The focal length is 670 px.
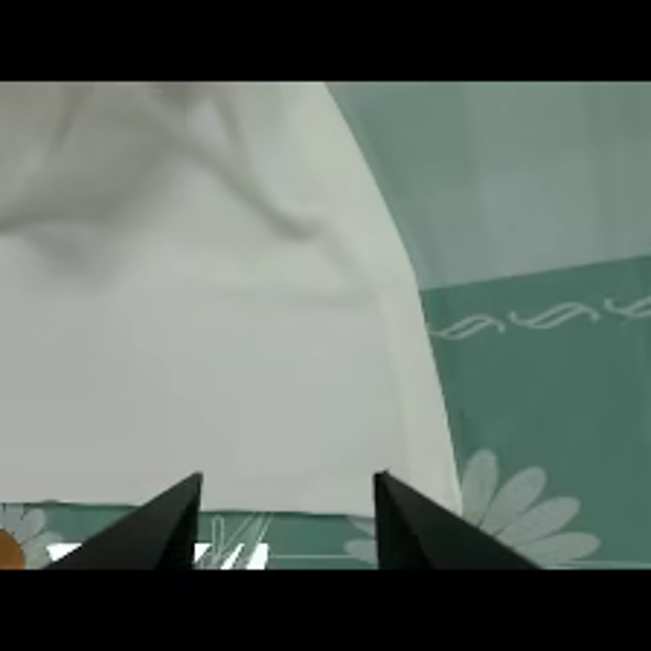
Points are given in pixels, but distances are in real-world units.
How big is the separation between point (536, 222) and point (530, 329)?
1.74 inches

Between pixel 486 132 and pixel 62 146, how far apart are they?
0.633ft

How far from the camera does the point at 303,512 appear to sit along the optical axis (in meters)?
0.35

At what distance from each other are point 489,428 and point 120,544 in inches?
7.94

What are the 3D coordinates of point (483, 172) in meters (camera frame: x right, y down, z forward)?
(0.079, -0.074, 0.262)

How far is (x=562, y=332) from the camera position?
0.895ft

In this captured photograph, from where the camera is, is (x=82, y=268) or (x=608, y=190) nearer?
(x=608, y=190)

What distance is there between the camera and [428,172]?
268mm

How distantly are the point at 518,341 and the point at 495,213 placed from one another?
2.15 inches

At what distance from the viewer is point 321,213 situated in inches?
11.38

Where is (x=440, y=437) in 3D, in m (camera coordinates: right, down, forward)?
(0.073, 0.035, 0.307)

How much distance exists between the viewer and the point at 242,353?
330 millimetres

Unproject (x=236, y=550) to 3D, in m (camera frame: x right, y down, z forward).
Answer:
(-0.026, 0.107, 0.376)

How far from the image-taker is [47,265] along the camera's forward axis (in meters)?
0.35

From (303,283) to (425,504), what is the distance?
0.16 meters

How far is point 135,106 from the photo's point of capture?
0.30m

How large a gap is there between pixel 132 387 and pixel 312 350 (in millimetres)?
112

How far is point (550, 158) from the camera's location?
25.2cm

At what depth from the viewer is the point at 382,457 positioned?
32.2cm
